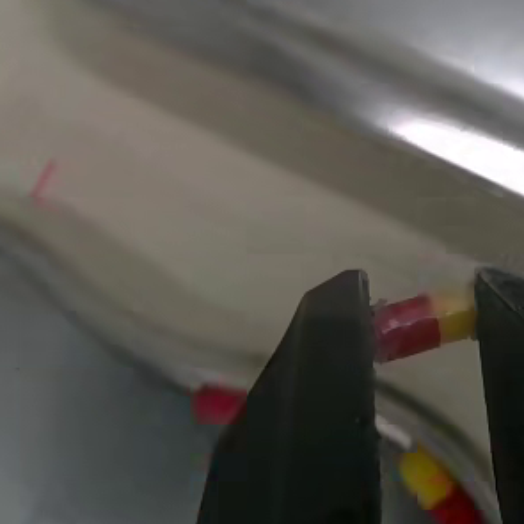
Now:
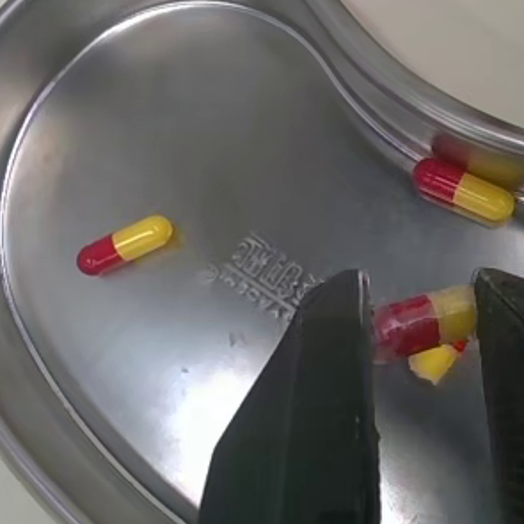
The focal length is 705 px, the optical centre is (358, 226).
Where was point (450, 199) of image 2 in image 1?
hidden
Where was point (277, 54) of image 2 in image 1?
[15, 302]
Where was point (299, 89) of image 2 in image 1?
[48, 338]
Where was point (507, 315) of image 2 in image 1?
on the gripper
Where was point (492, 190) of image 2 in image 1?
hidden
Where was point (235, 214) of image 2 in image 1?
[9, 499]
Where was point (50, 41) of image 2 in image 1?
out of view
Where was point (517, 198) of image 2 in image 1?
hidden
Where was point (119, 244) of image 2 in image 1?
out of view
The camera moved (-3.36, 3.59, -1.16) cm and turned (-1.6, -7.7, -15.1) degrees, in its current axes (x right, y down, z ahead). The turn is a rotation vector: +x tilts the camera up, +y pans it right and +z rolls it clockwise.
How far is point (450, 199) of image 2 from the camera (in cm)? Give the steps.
In image 1: hidden, so can't triangulate
Depth: about 14.9 cm
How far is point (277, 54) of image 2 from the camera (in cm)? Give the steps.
In image 1: (15, 302)
Lens distortion: small
Corrected for the turn = (15, 302) rotated by (1.6, 7.7, 15.1) degrees = (120, 204)
Disparity in x = 120 - 277 = -157 px
Pixels from centre = 120 - 358 = -238 px
Depth = (focal length * move right - pixels from centre * move ahead) / disparity = (705 * (-3.36) - (-238) * (-1.16)) / (-157) = (-2368.8 - 276.08) / (-157) = -2644.88 / (-157) = 16.8 cm
